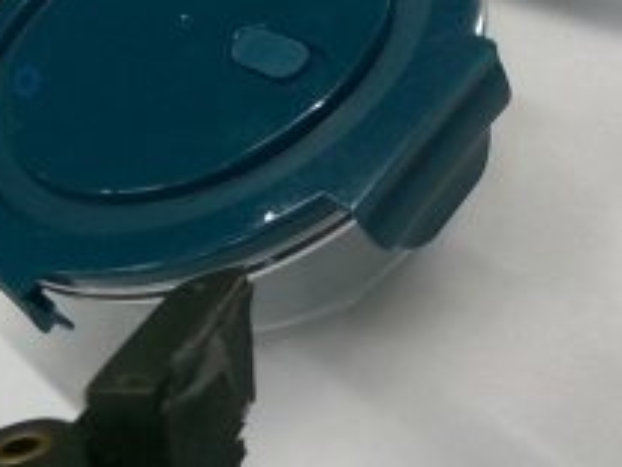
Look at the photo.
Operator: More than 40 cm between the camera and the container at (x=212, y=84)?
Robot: no
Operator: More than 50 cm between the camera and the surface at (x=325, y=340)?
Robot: no
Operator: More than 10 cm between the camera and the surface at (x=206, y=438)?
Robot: no
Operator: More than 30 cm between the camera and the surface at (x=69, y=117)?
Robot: no
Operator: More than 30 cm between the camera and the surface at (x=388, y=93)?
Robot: no
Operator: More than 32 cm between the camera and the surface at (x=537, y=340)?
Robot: no
